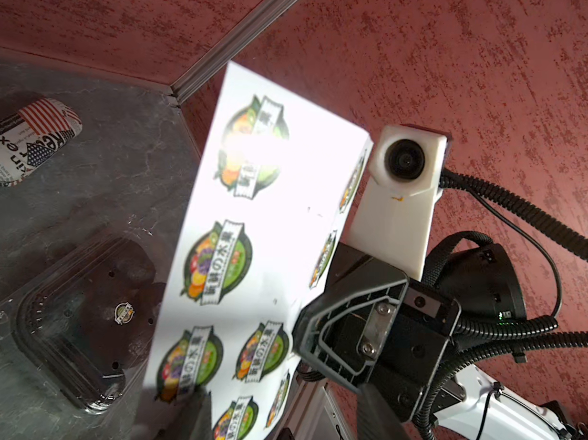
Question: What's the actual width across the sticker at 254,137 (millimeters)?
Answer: 17mm.

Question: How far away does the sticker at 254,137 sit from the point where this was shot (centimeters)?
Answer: 8.7cm.

